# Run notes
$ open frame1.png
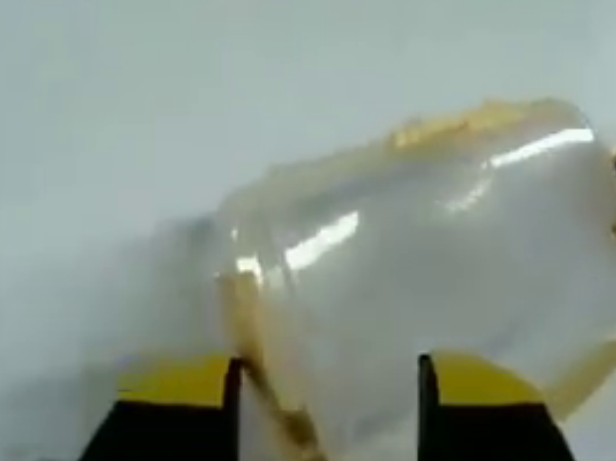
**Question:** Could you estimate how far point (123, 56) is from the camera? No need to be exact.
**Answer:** 191 mm

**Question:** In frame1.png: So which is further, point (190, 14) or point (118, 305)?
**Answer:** Point (190, 14)

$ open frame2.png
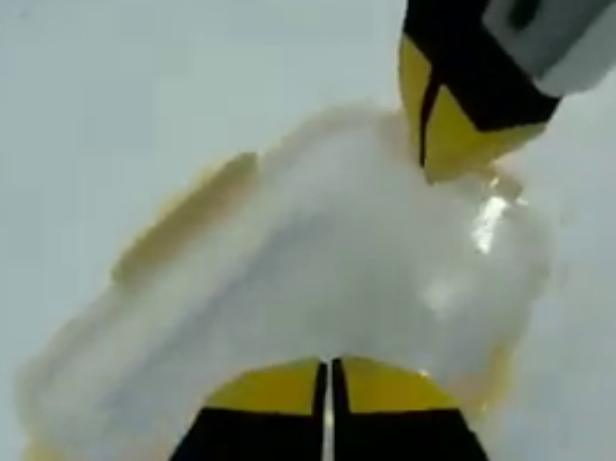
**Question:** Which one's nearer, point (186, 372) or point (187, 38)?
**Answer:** Point (186, 372)

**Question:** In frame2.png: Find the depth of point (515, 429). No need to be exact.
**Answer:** 191 mm

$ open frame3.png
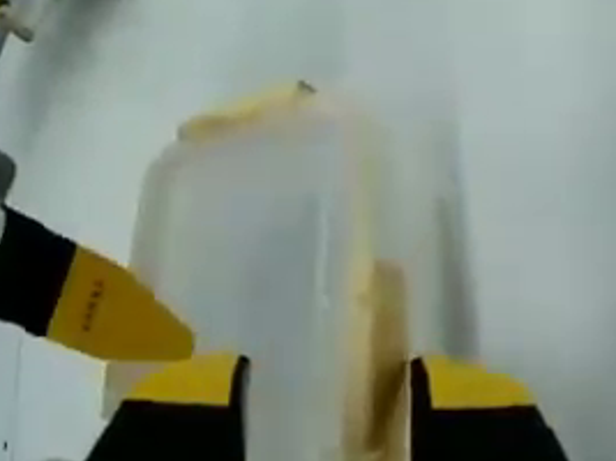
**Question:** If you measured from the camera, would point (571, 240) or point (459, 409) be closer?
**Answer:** Point (459, 409)

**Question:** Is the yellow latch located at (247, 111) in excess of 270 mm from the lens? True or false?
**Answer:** False

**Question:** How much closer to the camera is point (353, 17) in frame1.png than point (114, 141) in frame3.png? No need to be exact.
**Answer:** 143 mm

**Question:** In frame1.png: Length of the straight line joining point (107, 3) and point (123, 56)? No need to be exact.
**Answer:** 30 mm

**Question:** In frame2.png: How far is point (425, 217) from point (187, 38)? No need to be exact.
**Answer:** 210 mm

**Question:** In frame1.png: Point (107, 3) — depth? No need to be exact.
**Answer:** 192 mm

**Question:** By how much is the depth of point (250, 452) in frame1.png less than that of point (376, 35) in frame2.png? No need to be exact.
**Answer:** 142 mm

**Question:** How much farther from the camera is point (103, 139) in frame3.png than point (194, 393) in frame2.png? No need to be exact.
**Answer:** 202 mm

